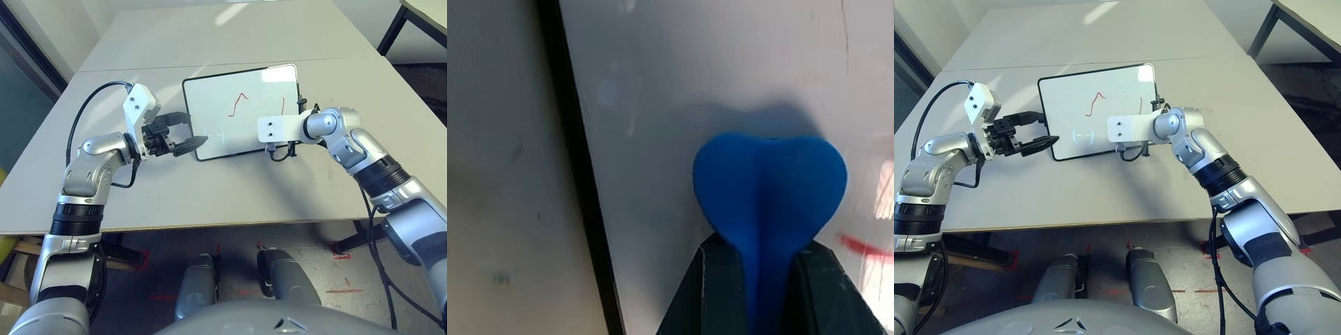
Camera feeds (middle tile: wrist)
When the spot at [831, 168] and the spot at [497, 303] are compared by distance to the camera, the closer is the spot at [831, 168].
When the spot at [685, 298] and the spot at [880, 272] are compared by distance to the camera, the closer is the spot at [685, 298].
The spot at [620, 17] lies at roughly 0.119 m from the camera.
